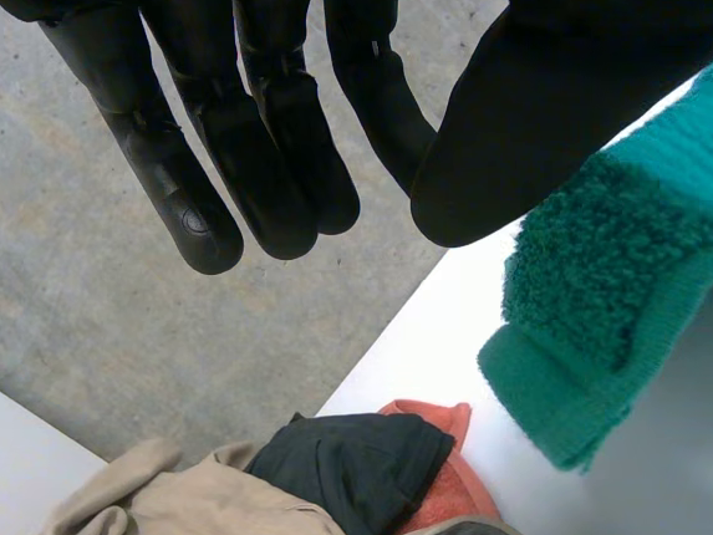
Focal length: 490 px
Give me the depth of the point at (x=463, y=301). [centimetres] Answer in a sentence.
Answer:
The point at (x=463, y=301) has a depth from the camera of 48.3 cm.
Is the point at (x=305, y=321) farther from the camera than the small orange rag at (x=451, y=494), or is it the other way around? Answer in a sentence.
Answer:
From the camera's viewpoint, the farther of the point at (x=305, y=321) and the small orange rag at (x=451, y=494) is the point at (x=305, y=321).
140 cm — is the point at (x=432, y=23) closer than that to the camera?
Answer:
Yes.
